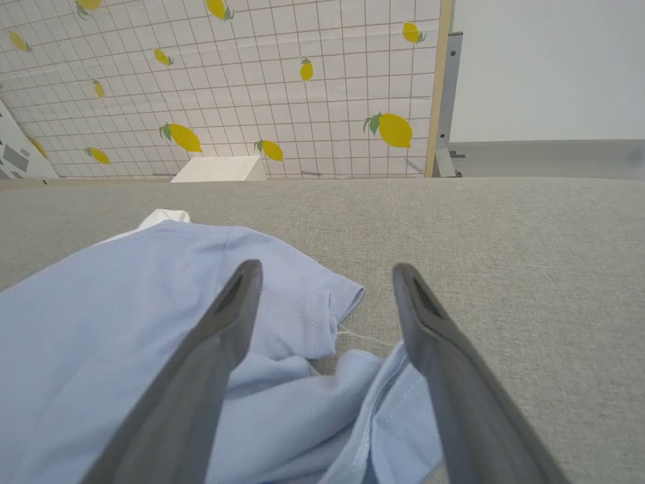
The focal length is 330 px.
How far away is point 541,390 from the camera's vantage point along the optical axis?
0.191m

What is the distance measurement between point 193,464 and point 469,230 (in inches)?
11.45

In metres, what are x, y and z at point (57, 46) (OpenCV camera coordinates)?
(-0.687, -0.507, 0.818)

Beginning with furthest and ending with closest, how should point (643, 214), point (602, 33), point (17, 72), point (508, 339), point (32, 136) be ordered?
1. point (32, 136)
2. point (17, 72)
3. point (602, 33)
4. point (643, 214)
5. point (508, 339)

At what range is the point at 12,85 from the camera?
0.915 m

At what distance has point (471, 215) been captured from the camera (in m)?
0.319

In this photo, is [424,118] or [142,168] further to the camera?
[142,168]

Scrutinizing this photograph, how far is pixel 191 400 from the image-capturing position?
6.5cm

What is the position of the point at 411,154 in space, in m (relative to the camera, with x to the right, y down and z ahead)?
(0.232, -0.224, 0.859)

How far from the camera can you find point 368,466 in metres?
0.153

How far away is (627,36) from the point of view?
74.9 centimetres

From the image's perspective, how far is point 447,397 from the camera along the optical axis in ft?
0.229

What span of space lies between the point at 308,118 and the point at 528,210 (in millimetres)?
639

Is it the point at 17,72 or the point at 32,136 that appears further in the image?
the point at 32,136

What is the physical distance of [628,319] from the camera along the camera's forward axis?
0.220 metres

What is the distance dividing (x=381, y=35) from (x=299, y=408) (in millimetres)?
750

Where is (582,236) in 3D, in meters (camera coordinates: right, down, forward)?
(0.222, -0.004, 0.283)

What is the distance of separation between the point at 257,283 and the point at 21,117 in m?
1.346

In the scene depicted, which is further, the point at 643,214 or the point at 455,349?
the point at 643,214

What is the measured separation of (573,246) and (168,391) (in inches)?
12.54

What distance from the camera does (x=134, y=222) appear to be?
14.50 inches

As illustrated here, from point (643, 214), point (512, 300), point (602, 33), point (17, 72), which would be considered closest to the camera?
point (512, 300)

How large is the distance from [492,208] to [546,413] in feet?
0.643
